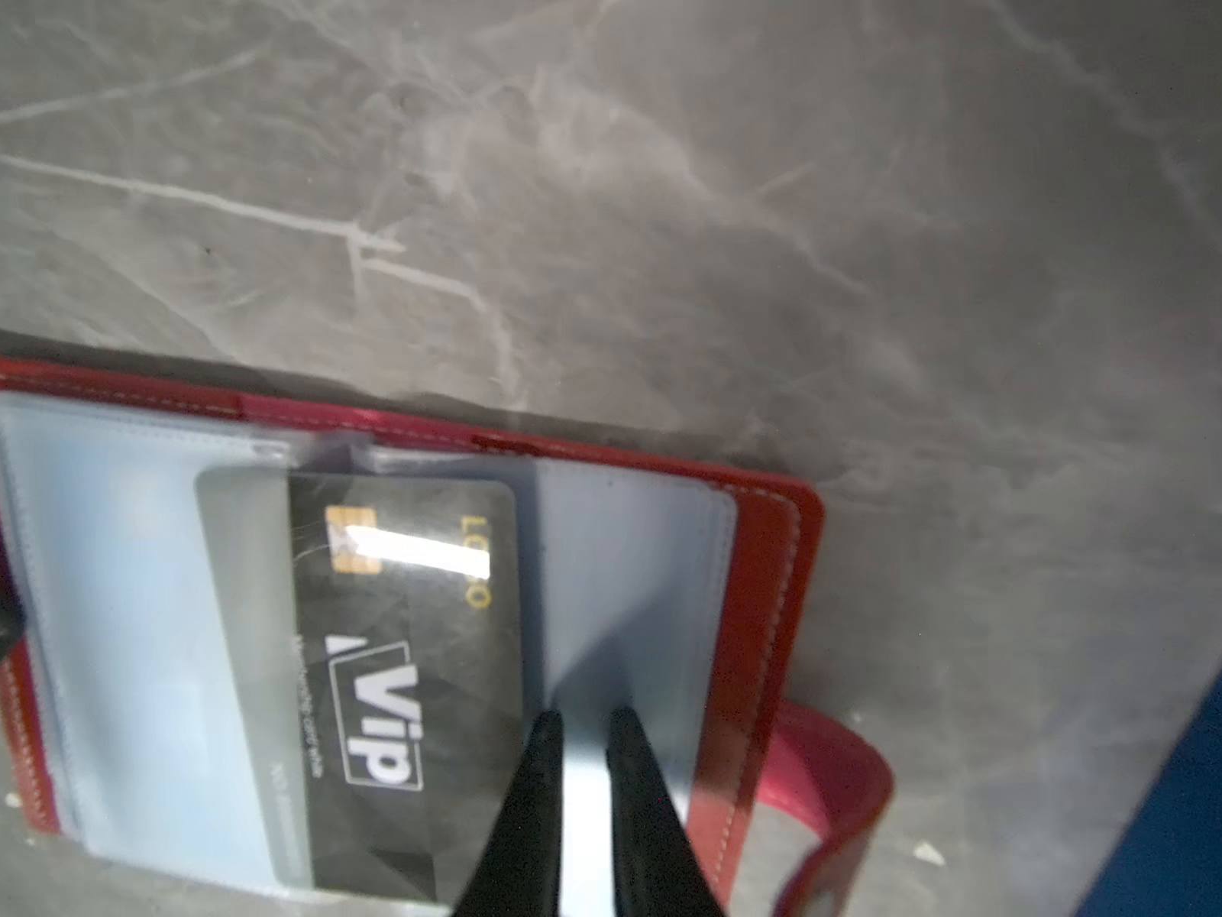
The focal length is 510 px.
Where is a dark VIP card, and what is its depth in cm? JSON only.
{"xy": [403, 545], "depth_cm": 8.8}
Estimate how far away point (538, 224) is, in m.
0.08
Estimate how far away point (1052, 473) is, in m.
0.08
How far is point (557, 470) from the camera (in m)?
0.09
